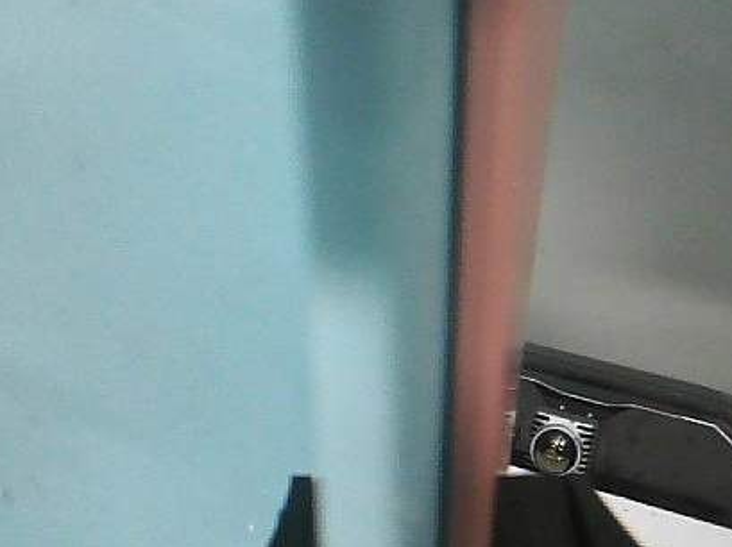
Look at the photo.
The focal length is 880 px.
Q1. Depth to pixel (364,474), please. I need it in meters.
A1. 0.101 meters.

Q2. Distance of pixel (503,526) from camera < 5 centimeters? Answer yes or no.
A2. No.

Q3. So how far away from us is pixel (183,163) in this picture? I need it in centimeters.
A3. 14.4 centimeters.

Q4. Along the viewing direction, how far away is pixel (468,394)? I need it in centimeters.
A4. 9.8 centimeters.

